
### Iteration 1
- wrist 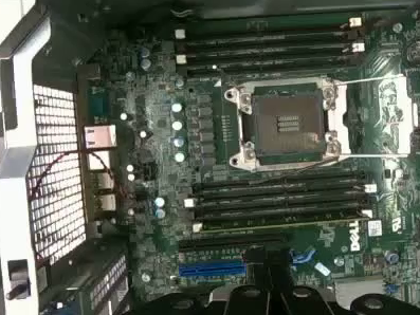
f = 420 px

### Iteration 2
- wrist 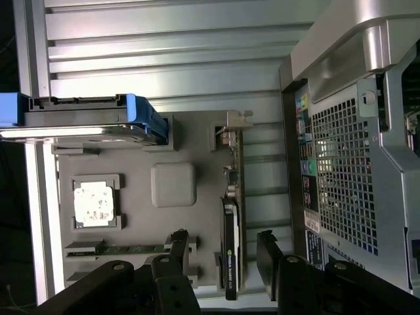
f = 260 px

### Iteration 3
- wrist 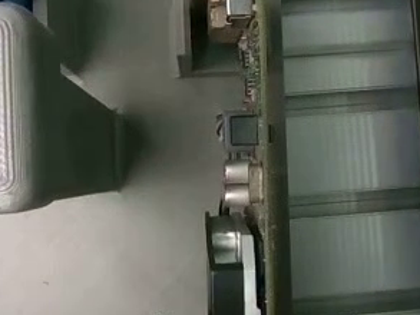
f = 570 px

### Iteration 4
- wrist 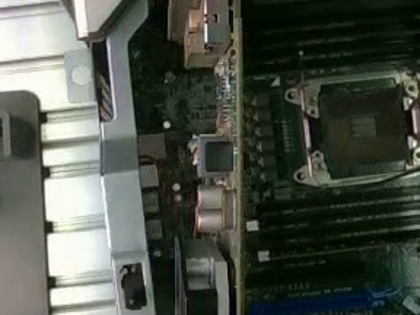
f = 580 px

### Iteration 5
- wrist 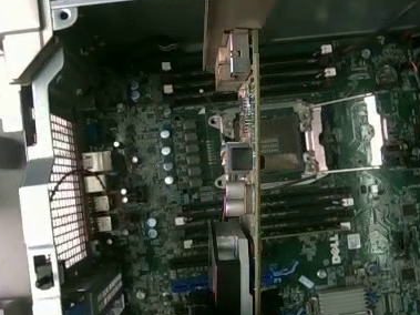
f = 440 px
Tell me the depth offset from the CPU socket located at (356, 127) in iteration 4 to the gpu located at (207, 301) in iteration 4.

-0.262 m

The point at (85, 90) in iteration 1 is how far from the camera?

0.336 m

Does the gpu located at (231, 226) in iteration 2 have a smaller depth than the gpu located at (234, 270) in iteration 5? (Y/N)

N

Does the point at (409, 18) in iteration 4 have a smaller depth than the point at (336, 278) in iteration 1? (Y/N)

N

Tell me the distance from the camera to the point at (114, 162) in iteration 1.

0.343 m

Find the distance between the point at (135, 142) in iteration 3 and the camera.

0.215 m

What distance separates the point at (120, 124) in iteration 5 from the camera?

0.398 m

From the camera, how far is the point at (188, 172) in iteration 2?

0.167 m

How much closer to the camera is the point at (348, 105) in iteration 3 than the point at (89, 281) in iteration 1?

0.052 m

